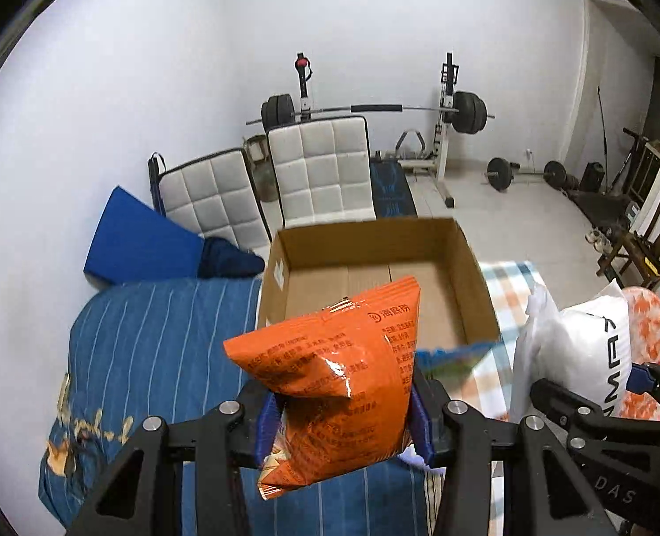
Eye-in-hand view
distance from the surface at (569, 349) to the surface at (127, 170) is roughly 45.0 inches
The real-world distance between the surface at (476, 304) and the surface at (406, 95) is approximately 78.6 inches.
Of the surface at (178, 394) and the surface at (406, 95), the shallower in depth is the surface at (178, 394).
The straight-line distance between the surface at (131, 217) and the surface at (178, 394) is 25.0 inches.
